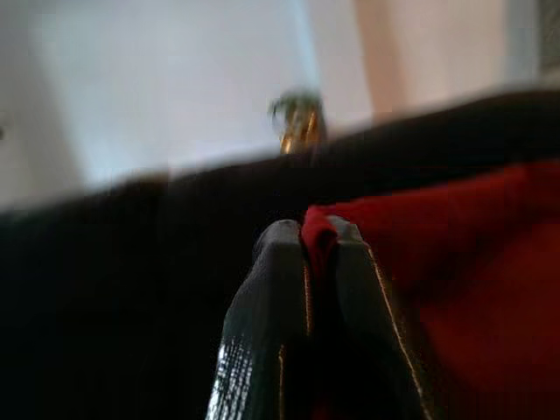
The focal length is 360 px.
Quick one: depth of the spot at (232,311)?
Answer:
Around 68 mm.
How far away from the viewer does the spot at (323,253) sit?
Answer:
Around 75 mm.
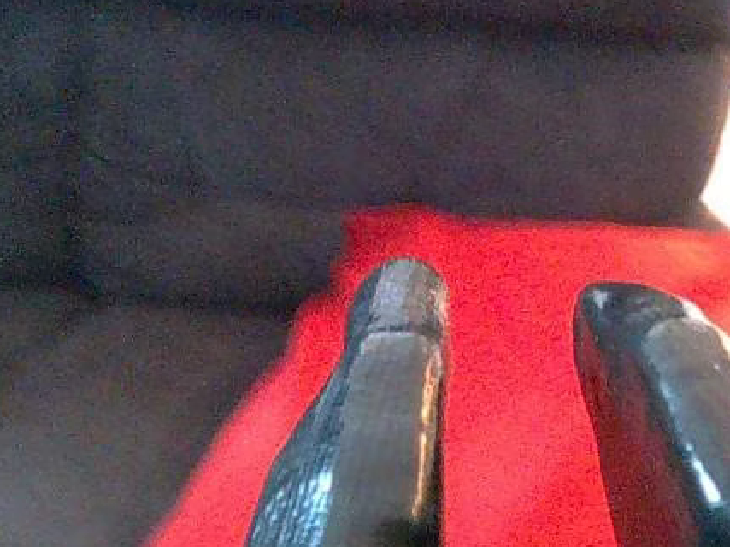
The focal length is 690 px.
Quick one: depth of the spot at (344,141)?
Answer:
Around 673 mm.
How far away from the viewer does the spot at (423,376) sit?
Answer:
Around 68 mm.
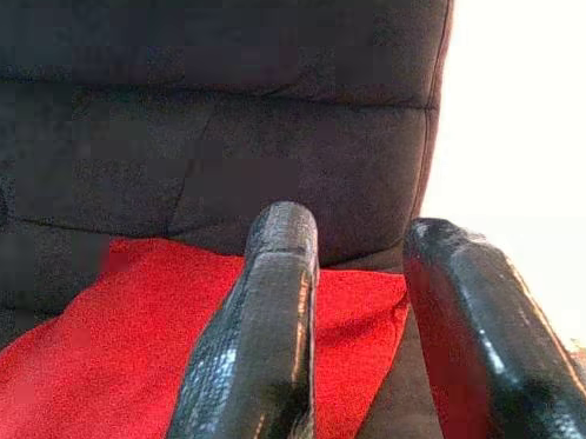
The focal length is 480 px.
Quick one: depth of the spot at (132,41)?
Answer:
Around 554 mm.
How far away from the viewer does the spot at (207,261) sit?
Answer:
Around 512 mm.
